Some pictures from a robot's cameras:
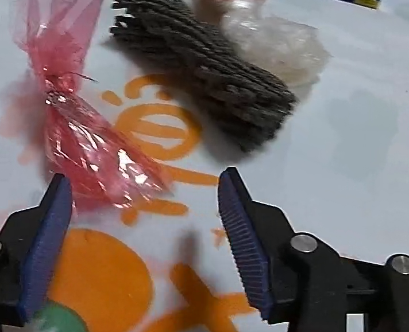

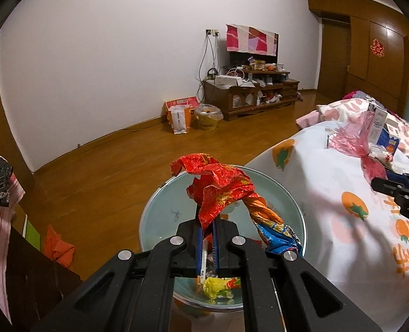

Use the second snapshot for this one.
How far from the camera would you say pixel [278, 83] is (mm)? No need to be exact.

Roughly 1942mm.

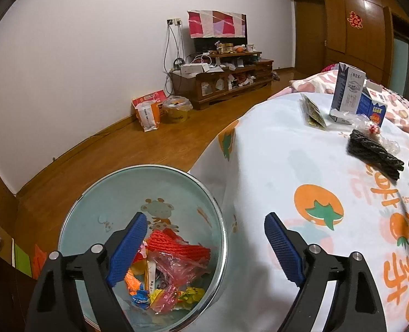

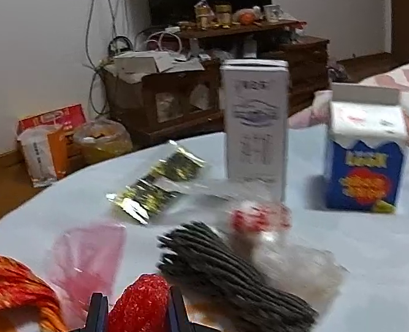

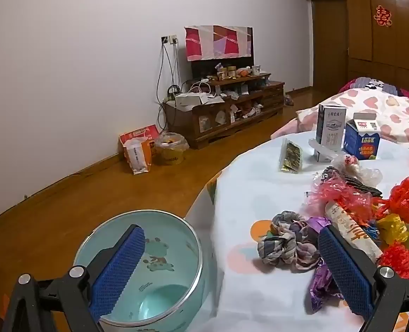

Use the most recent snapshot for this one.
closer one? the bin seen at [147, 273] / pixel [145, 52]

The bin seen at [147, 273].

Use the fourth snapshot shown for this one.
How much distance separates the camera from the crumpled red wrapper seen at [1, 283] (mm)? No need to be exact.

Roughly 223mm.

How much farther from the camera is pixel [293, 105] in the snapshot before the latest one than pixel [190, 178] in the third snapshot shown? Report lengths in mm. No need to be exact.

2245mm.

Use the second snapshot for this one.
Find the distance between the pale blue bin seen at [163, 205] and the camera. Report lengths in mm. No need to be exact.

Roughly 254mm.

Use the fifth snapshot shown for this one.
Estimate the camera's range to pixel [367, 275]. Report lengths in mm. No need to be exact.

Roughly 57mm.

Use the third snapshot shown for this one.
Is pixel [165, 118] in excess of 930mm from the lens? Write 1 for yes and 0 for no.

1

